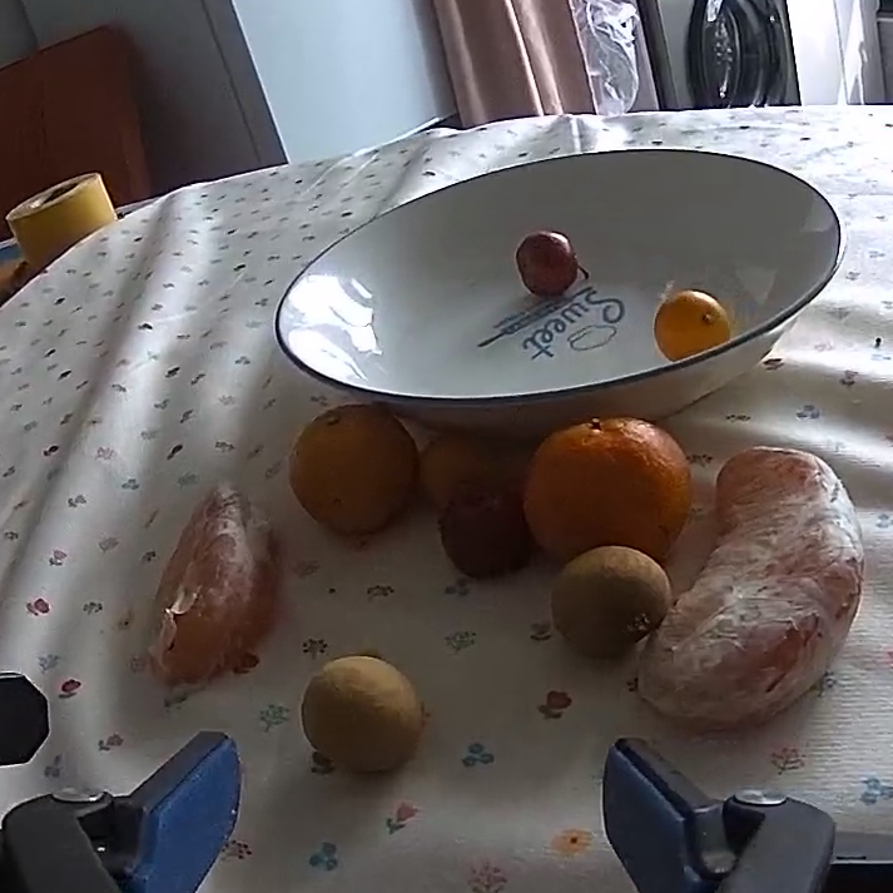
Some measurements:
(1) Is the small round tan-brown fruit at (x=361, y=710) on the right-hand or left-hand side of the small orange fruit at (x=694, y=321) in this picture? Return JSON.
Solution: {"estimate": "left"}
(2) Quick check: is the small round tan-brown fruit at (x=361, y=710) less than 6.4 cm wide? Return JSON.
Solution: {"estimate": true}
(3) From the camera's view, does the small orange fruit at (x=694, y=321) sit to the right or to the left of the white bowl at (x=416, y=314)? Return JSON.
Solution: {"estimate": "right"}
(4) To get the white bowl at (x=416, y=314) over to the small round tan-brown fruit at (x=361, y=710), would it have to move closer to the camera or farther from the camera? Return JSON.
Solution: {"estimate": "closer"}
